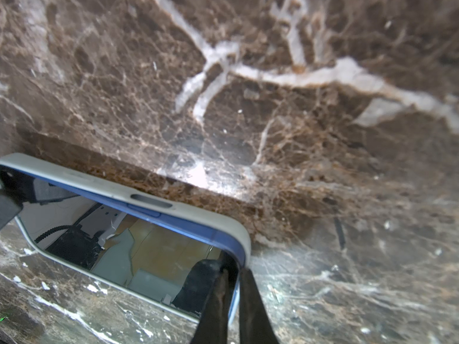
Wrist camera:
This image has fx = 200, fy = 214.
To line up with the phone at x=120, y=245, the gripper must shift left.
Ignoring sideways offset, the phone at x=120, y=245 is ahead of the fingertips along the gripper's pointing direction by 3 cm.
